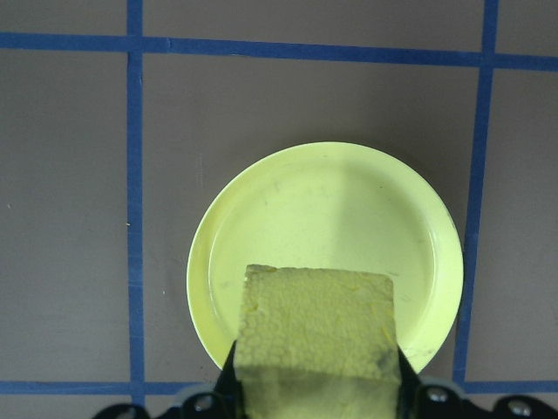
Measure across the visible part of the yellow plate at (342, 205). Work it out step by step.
Physical size ≈ 18.2 cm
Edges: (190, 253), (461, 258)
Size in pixels = √((461 - 190)² + (258 - 253)²) = 271 px
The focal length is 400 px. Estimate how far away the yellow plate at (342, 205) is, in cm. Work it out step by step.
Distance = focal length · physical size / size in pixels = 400 · 18.2 / 271 = 26.9 cm
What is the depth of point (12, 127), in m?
0.26
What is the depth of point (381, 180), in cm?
26.9
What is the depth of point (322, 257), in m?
0.28
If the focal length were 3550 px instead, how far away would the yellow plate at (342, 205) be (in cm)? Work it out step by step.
Distance = focal length · physical size / size in pixels = 3550 · 18.2 / 271 = 238.4 cm
